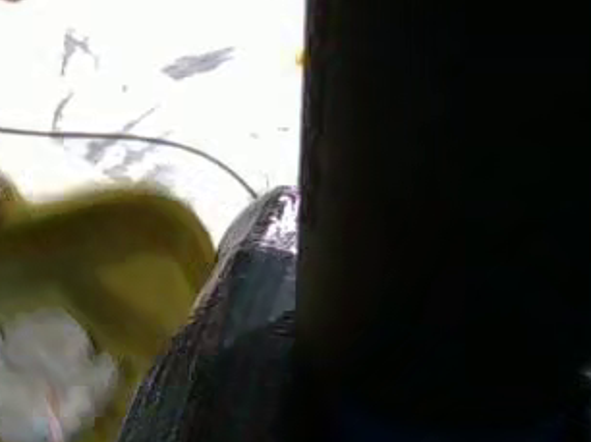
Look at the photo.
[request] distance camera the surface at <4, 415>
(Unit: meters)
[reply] Maybe 0.594 meters.
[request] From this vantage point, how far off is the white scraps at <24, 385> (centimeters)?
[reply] 60.5 centimeters or so.
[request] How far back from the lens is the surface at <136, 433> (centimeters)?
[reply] Its depth is about 6.3 centimeters.
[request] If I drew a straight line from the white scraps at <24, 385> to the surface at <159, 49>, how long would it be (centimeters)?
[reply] Just about 78.8 centimeters.
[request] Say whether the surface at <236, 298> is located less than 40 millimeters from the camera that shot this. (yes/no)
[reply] No
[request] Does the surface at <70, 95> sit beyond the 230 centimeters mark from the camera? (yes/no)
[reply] No
